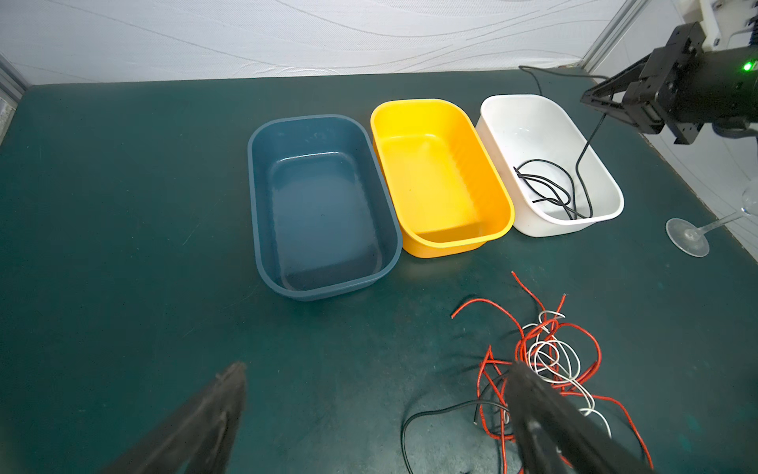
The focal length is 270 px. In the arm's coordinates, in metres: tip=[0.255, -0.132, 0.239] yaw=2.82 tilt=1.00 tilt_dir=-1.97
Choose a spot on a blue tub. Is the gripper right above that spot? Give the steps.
Blue tub: pixel (327, 237)
Going straight down, the gripper lands at: (346, 389)
Offset right in the image: about -0.034 m
Offset up in the image: about 0.172 m
Image right, in the arm's axes = (cos(yaw), sin(yaw)) = (cos(2.82), sin(2.82)) = (-0.949, 0.316)
Image up, in the arm's axes = (-sin(yaw), cos(yaw)) = (-0.316, -0.949)
Move = offset right * image right + offset up * image up = -0.034 * (-0.949, 0.316) + 0.172 * (-0.316, -0.949) = (-0.022, -0.174) m
Target = tip + move = (0.255, -0.132) + (-0.022, -0.174) = (0.233, -0.306) m
Distance to move = sqrt((-0.022)^2 + (-0.174)^2) = 0.175 m
Lined up (within 0.02 m)? 0.175 >= 0.02, so no
